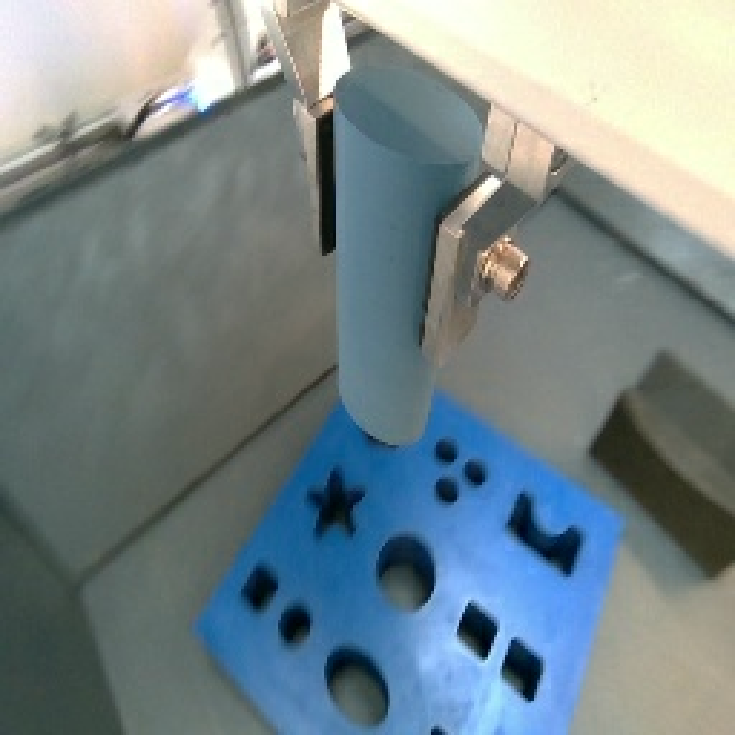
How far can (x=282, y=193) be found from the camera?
433 mm

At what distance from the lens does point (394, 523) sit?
34.0 cm

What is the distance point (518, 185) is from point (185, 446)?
364mm

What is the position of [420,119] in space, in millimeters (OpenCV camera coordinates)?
(18, -54, 129)

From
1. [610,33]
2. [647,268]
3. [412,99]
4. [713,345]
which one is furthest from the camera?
[647,268]

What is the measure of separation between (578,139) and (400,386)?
103 mm

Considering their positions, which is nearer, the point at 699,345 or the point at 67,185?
the point at 67,185

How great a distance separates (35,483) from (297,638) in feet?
0.750

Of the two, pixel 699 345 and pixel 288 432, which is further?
pixel 699 345

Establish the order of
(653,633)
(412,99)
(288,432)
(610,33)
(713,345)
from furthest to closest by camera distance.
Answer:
(713,345), (288,432), (653,633), (412,99), (610,33)

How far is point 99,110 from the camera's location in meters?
0.753

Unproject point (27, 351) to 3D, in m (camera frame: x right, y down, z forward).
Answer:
(-0.260, -0.011, 0.349)

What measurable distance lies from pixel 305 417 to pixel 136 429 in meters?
0.152

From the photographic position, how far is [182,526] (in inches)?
15.57

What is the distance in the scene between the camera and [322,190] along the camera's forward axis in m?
0.144

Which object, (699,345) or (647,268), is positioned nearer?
(699,345)

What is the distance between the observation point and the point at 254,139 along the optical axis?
16.48 inches

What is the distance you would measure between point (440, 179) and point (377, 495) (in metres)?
0.258

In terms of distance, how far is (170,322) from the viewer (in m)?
0.394

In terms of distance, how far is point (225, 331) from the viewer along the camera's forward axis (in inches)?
16.37

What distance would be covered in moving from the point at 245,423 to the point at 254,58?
0.348 metres

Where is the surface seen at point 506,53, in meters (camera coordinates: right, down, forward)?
(0.025, -0.040, 0.076)

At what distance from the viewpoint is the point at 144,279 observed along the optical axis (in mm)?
383
